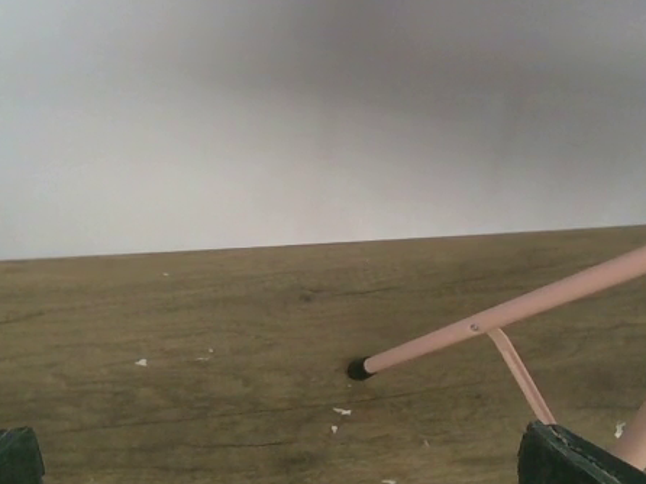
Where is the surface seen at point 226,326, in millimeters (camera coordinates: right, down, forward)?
(-95, 83, 549)

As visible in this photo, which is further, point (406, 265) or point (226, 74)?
point (406, 265)

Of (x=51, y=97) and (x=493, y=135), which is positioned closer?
(x=51, y=97)

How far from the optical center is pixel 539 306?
0.348m

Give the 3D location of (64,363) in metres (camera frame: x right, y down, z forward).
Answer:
(-0.234, 0.109, 0.492)

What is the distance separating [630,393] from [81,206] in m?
0.564

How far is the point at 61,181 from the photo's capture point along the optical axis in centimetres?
56.4

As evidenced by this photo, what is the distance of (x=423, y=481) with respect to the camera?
437 mm

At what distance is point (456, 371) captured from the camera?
0.531 m

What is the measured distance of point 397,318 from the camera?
582 mm

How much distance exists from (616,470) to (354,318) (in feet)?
1.648

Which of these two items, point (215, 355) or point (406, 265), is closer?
point (215, 355)

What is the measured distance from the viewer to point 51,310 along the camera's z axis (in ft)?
1.781

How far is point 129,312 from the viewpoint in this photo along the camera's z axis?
0.552 meters

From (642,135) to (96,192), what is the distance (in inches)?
24.28

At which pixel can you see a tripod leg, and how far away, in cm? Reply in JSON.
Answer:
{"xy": [532, 309], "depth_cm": 35.2}

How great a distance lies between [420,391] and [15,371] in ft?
1.182

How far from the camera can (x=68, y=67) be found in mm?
501
